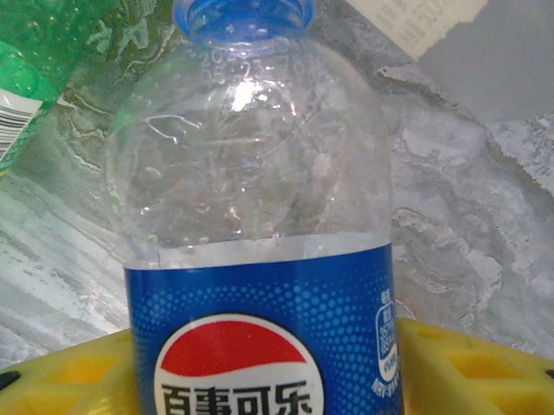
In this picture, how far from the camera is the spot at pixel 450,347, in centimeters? approximately 7 centimeters
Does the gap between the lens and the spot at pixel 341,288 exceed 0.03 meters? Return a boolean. true
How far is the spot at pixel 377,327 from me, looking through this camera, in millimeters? approximately 64 millimeters
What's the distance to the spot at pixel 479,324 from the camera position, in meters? approximately 0.11 meters
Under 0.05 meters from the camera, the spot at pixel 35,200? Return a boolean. false
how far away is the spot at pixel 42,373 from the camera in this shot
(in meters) approximately 0.06 meters
